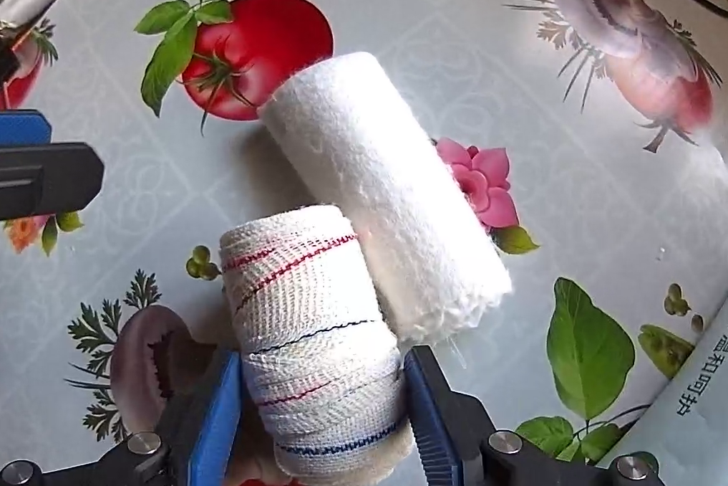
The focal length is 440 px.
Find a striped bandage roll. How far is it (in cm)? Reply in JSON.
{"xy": [318, 347], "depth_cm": 10.7}
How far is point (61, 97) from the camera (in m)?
0.19
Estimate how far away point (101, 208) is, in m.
0.17
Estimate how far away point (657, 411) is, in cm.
11.3
